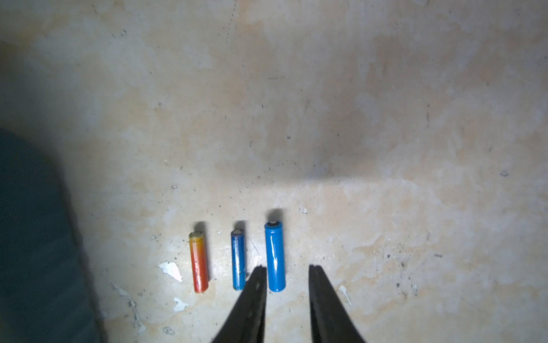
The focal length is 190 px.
Query: Identify whether the dark blue battery located at (x=237, y=235) is left or right of the gripper in the image.
A. right B. left
Result: B
Query: Identify whether the orange-yellow battery located at (x=197, y=239) is left or right of the gripper in the image.
A. right B. left
Result: B
Query: how far left or right do the fingers have to go to be in line with the bright blue battery located at (x=273, y=226)
Result: left 0.5 cm
Query: How far ahead of the fingertips, in the direction they point, is the orange-yellow battery located at (x=197, y=239)?
A. 7.3 cm B. 4.0 cm
Result: B
Query: By how much should the gripper move forward to bring its tips level with the bright blue battery located at (x=273, y=226)?
A. 6.7 cm B. 4.7 cm C. 9.6 cm
Result: B
